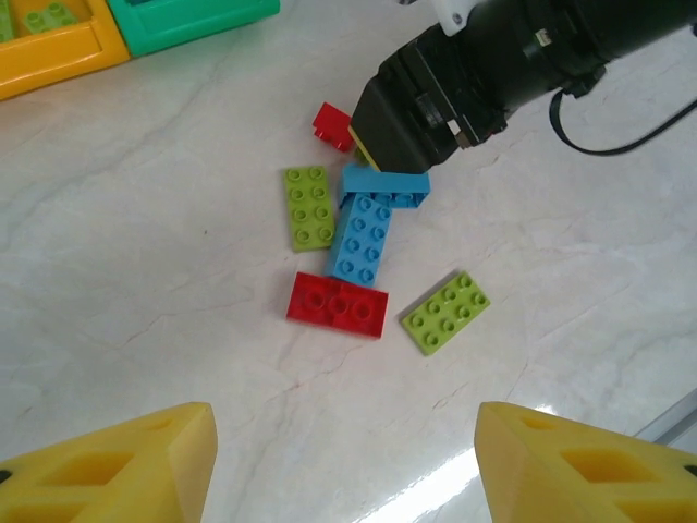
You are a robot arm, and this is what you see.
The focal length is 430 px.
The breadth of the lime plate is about 3.3 centimeters.
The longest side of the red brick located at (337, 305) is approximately 6.4 centimeters.
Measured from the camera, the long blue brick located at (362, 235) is 29.8 centimeters away.
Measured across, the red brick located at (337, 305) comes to 3.3 centimeters.
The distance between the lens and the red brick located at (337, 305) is 28.5 centimeters.
